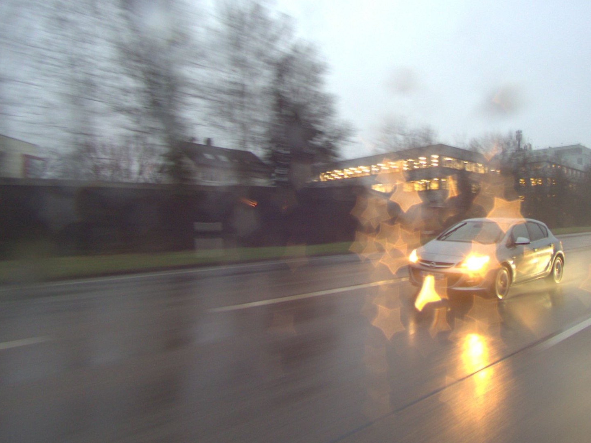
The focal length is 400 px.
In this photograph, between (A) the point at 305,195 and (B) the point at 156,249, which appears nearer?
(B) the point at 156,249

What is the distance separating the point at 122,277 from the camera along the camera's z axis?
31.4 ft

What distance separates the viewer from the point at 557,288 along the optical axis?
7.96m

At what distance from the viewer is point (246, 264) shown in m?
11.9

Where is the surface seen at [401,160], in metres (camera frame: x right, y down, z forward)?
(8.80, -4.86, 32.83)

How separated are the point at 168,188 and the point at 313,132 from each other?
8.67m

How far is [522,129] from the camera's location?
148 feet

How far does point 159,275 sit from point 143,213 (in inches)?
219

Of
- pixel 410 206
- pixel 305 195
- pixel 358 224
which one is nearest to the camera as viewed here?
pixel 305 195

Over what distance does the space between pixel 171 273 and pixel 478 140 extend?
44406 millimetres

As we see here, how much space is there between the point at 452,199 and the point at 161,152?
27383 mm

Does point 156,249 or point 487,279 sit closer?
point 487,279

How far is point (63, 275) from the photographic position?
9.44 metres

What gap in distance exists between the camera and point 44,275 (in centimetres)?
945

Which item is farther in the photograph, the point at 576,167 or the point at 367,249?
the point at 576,167

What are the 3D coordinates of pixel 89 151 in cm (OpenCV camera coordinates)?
(-823, -271, 1656)

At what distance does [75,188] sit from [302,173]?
1088 cm

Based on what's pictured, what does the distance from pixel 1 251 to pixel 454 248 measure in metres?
12.9

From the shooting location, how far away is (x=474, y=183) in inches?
1604

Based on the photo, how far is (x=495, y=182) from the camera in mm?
40732

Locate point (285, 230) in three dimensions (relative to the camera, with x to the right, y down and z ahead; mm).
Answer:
(-491, 403, 20020)

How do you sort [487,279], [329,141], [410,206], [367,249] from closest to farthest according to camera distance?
[487,279] → [367,249] → [329,141] → [410,206]

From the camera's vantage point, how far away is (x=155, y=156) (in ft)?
51.2
